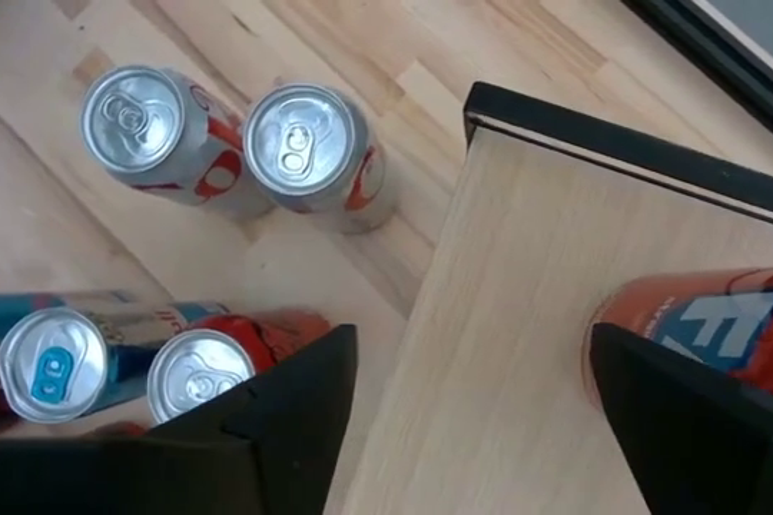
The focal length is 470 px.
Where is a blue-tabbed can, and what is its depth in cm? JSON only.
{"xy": [78, 352], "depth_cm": 20.9}
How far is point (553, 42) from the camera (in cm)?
33.9
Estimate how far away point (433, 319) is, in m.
0.187
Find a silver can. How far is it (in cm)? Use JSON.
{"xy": [202, 364], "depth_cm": 21.6}
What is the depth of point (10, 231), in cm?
35.8
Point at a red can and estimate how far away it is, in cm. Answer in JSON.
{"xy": [231, 345], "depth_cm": 21.6}
